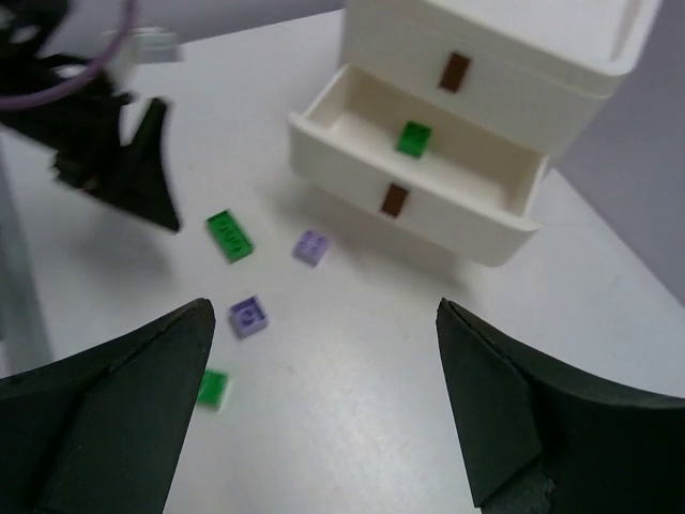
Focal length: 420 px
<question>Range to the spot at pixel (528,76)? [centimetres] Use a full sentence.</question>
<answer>The camera is separated from the spot at pixel (528,76) by 37.2 cm.</answer>
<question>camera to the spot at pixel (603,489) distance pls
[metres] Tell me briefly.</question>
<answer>The spot at pixel (603,489) sits 0.061 m from the camera.</answer>
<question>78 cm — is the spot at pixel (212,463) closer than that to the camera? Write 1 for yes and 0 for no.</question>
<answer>1</answer>
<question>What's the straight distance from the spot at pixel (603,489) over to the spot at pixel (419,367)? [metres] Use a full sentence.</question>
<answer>The segment joining the spot at pixel (603,489) and the spot at pixel (419,367) has a length of 0.413 m.</answer>
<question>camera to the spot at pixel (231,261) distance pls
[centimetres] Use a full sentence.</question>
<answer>The camera sees the spot at pixel (231,261) at a depth of 49.3 cm.</answer>
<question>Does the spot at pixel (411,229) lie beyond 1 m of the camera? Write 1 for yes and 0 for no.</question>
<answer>0</answer>
